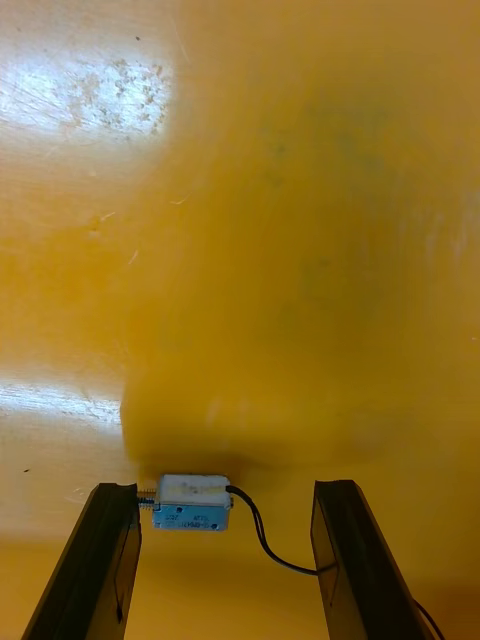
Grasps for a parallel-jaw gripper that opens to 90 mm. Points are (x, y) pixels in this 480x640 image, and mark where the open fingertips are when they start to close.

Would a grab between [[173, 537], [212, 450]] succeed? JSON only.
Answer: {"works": true}

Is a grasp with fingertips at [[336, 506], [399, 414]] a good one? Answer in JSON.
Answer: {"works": false, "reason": "misses"}

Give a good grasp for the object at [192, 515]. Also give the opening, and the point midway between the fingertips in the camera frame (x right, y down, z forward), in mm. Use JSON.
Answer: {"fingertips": [[189, 536], [192, 451]], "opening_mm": 33, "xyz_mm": [-12, 55, 115]}

